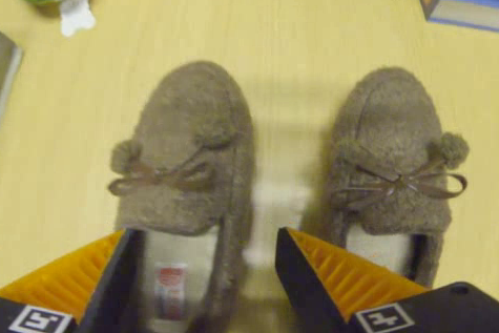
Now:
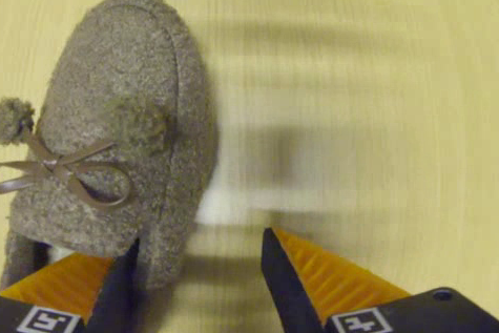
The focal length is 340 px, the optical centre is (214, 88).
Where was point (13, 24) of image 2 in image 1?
[253, 80]
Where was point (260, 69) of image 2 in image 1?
[451, 125]
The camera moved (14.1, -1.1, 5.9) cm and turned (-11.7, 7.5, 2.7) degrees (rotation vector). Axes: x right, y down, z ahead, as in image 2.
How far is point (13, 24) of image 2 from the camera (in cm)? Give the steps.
Match in image 1: (253, 80)
Lens distortion: too large to triangulate
Estimated depth ≈ 21.1 cm
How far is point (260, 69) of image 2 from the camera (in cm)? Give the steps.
Match in image 1: (451, 125)
Lens distortion: too large to triangulate
Estimated depth ≈ 20.0 cm
